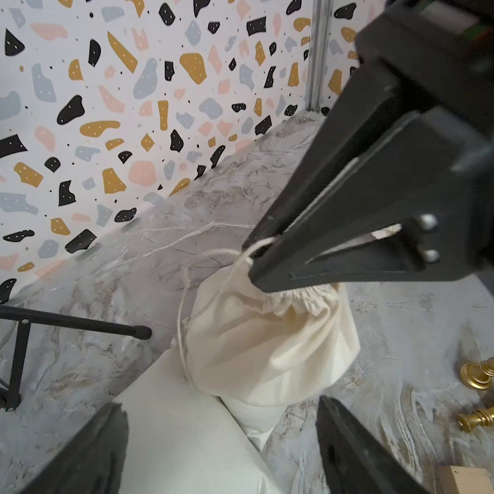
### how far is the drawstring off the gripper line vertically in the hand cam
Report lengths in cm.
3.5 cm up

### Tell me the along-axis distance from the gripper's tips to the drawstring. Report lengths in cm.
4.2 cm

